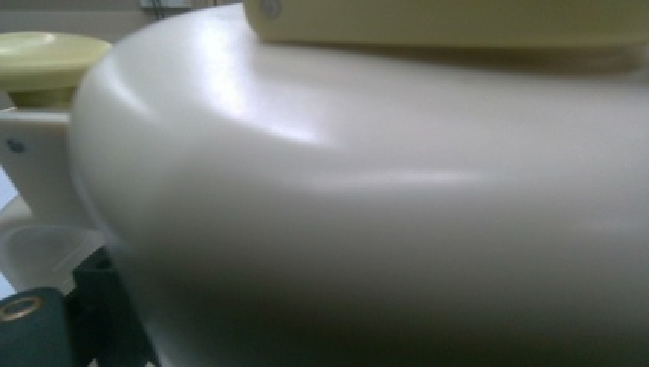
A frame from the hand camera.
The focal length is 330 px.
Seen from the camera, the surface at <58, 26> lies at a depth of 1056 millimeters.
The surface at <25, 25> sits 1016 millimeters from the camera.
